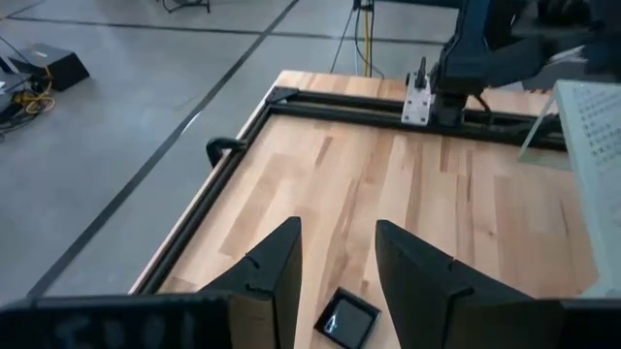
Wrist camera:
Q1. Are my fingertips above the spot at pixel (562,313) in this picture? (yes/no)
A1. Yes

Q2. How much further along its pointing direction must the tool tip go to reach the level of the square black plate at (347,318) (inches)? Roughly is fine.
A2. 8 in

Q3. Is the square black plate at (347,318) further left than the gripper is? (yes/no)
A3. No

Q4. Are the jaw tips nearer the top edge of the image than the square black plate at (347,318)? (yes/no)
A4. Yes

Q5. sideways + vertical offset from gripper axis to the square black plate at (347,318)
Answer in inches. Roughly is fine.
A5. 1 in right, 10 in down

